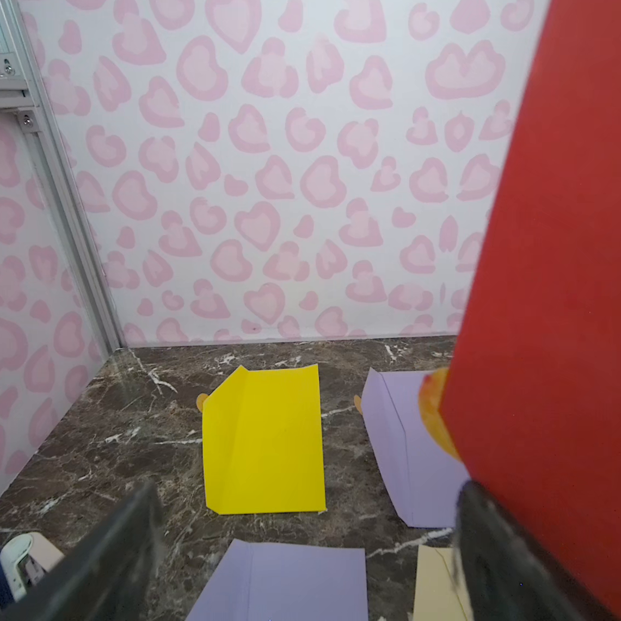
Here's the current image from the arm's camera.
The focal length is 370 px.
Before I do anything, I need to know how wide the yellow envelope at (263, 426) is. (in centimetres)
My estimate is 14.1 centimetres.
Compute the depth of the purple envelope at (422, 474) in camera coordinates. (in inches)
Approximately 15.7 inches.
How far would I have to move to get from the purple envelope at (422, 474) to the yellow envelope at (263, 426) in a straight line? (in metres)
0.197 metres
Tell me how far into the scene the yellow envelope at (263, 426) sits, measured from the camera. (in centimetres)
Approximately 47.0 centimetres.
